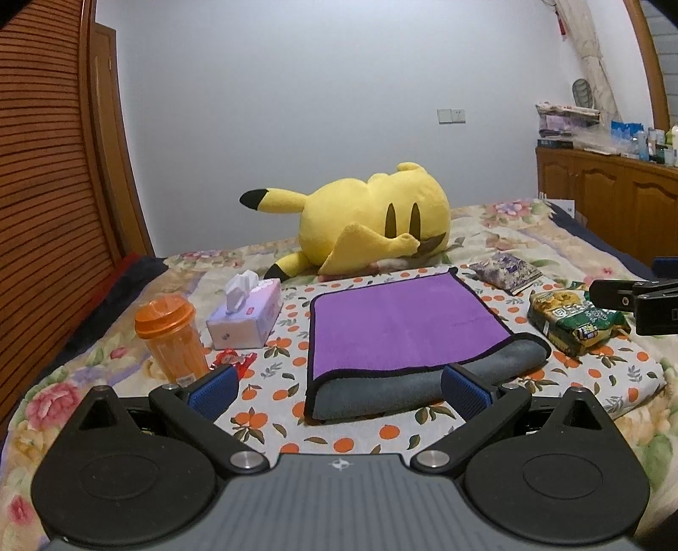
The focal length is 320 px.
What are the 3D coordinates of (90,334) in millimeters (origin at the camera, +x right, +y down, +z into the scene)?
(-573, 93, 544)

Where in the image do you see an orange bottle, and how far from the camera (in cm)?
(170, 335), 32.4 cm

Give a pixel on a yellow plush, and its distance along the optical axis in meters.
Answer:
(373, 221), 0.729 meters

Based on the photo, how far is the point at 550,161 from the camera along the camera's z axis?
1508 mm

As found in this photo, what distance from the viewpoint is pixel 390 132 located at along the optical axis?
161.4 cm

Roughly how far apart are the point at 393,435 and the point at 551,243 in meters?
0.770

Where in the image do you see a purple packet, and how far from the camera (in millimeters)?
[507,271], 542 millimeters

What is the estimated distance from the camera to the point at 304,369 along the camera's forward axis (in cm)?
42.5

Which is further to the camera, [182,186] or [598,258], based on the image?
[182,186]

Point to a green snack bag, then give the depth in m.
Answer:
(572, 322), 0.344 m

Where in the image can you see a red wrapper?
[233,360]

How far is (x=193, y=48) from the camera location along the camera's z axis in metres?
1.302

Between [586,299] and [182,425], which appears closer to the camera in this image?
[182,425]

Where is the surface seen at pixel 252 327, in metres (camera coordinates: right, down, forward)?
(-0.137, 0.052, 0.471)

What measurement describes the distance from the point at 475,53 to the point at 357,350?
77.57 inches

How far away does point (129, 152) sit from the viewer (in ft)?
5.070

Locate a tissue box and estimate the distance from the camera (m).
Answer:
[246,318], 0.468 m

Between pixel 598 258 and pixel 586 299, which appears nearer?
pixel 586 299

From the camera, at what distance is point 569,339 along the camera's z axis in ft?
1.114

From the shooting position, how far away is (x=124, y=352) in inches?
20.13

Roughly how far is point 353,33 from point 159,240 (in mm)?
1770

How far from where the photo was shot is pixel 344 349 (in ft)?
1.477

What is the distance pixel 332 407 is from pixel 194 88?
1936 mm
